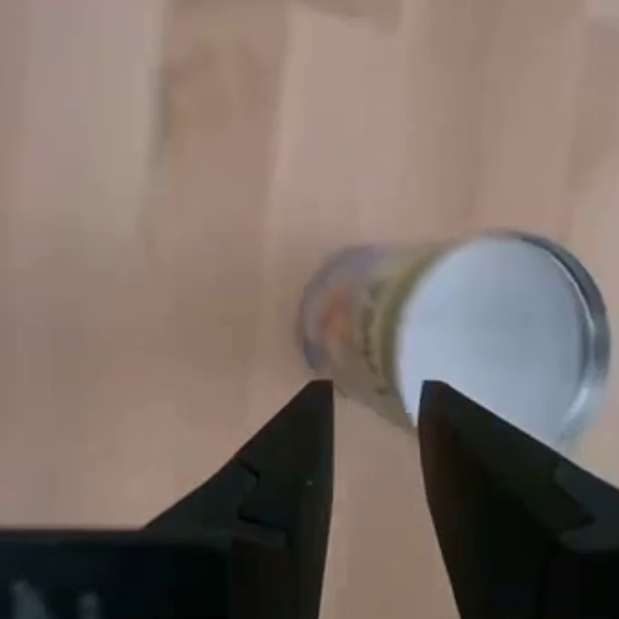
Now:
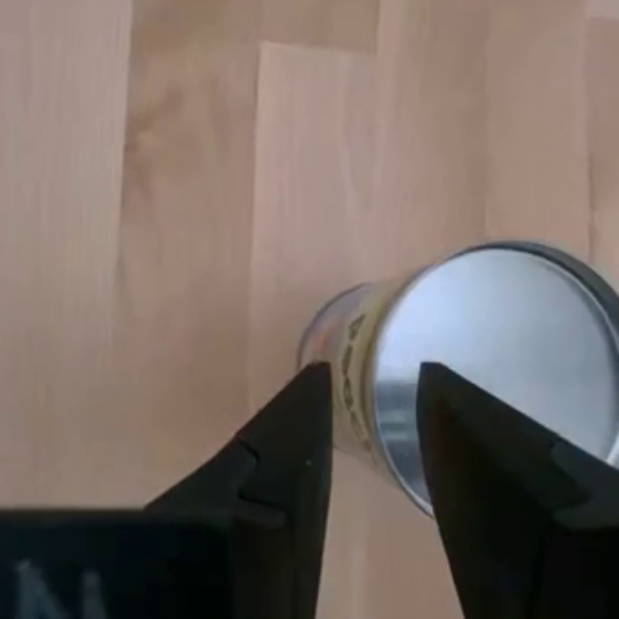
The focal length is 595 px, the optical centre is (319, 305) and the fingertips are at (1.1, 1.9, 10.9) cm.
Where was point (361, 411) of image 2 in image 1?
[387, 362]
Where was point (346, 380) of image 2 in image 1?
[366, 337]
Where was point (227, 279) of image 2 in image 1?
[245, 228]
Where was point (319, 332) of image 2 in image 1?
[328, 287]
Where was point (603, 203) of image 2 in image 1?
[580, 189]
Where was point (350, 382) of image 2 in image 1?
[370, 339]
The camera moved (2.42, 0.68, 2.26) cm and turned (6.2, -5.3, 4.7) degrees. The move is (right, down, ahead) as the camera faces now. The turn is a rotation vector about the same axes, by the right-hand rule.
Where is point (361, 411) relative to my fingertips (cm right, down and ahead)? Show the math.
Same point in image 1: (387, 362)
Lens distortion: small
Without the rotation = (387, 362) rotated by (-6.2, 5.3, -4.7) degrees = (452, 421)
Parallax in x = 452 - 361 = 91 px
Pixels from centre = 452 - 319 = 133 px
Depth = (focal length * move right - pixels from centre * move ahead) / parallax = (595 * 2.42 - 133 * 2.26) / 91 = (1439.9 - 300.58) / 91 = 1139.32 / 91 = 12.5 cm
Right of the camera = (x - centre x) * depth / focal length = (361 - 319) * 12.5 / 595 = 0.9 cm
Down from the camera = (y - centre y) * depth / focal length = (411 - 305) * 12.5 / 595 = 2.2 cm
From the fingertips = (right, down, depth) - fingertips = (0.9, 2.2, 12.5) - (1.1, 1.9, 10.9) = (-0.2, 0.3, 1.6) cm
Would the fingertips close on that exact spot? maybe
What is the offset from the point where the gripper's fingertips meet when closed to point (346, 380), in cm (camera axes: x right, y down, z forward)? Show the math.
Same point in image 1: (366, 337)
Lens distortion: small
Without the rotation = (366, 337) rotated by (-6.2, 5.3, -4.7) degrees = (428, 397)
Parallax in x = 428 - 346 = 82 px
Pixels from centre = 428 - 319 = 109 px
Depth = (focal length * move right - pixels from centre * move ahead) / parallax = (595 * 2.42 - 109 * 2.26) / 82 = (1439.9 - 246.34) / 82 = 1193.56 / 82 = 14.6 cm
Right of the camera = (x - centre x) * depth / focal length = (346 - 319) * 14.6 / 595 = 0.7 cm
Down from the camera = (y - centre y) * depth / focal length = (380 - 305) * 14.6 / 595 = 1.8 cm
From the fingertips = (right, down, depth) - fingertips = (0.7, 1.8, 14.6) - (1.1, 1.9, 10.9) = (-0.4, -0.1, 3.7) cm
Would the fingertips close on that exact spot? no
